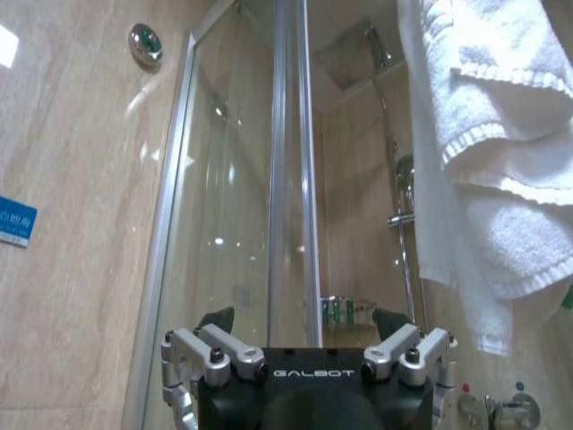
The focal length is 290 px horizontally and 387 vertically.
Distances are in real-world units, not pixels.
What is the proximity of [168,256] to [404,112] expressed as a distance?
3.699 ft

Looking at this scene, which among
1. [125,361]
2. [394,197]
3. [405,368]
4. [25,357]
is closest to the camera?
[405,368]

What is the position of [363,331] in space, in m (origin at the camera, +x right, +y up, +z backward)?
(0.297, -0.354, -1.203)

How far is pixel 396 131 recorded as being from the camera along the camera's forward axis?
1368 mm

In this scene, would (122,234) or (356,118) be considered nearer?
(122,234)

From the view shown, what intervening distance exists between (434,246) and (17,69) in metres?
0.831

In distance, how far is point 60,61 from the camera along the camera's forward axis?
651 mm

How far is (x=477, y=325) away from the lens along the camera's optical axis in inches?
14.87

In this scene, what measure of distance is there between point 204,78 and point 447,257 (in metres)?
0.823

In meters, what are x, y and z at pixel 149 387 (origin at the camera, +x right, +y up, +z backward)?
(-0.305, -0.277, -0.624)

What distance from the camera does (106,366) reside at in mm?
604

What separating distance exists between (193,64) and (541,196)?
2.986 feet

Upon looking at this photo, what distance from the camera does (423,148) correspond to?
1.634ft

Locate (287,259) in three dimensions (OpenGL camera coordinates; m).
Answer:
(-0.005, -0.053, -0.482)

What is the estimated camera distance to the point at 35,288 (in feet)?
1.770

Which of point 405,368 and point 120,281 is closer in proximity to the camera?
point 405,368

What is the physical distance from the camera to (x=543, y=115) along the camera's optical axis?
0.365 meters

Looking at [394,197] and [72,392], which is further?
[394,197]

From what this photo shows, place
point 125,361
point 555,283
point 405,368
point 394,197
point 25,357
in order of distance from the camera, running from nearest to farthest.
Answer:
point 405,368
point 555,283
point 25,357
point 125,361
point 394,197

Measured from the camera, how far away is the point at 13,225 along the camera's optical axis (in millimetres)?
534

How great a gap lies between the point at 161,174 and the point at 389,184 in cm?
95.7

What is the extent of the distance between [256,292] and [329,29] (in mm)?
809

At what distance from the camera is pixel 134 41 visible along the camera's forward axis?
80.0 cm
